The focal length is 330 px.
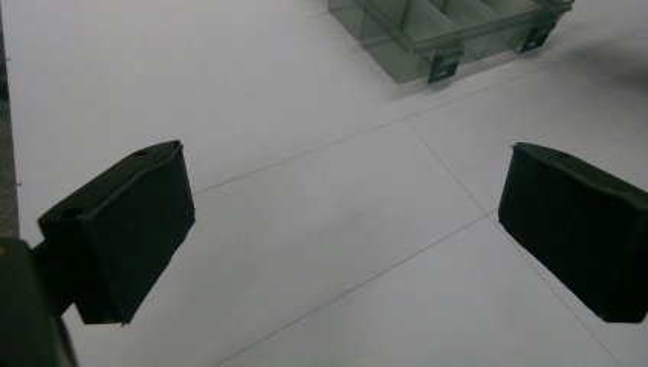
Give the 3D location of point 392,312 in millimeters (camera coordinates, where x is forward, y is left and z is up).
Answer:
(172, -35, -67)

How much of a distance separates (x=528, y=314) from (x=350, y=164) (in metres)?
0.13

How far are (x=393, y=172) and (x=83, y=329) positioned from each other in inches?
7.48

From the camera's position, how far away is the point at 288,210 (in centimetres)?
20.0

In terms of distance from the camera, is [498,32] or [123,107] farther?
[498,32]

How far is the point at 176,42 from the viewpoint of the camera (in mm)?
275

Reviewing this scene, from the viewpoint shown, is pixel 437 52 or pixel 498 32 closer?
pixel 437 52

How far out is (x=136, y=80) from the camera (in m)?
0.24

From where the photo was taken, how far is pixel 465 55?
288 millimetres

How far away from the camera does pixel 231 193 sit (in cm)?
20.2

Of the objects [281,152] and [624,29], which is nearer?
[281,152]

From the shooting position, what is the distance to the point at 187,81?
25.1 centimetres

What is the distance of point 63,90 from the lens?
23.2 centimetres

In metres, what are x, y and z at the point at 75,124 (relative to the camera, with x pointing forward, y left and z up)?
(0.217, 0.164, 0.039)

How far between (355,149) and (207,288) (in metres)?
0.13

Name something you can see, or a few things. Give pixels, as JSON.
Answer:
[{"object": "box", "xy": [428, 31]}]

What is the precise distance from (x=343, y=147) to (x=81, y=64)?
0.21 metres

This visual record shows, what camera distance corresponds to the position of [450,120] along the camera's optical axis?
0.26m
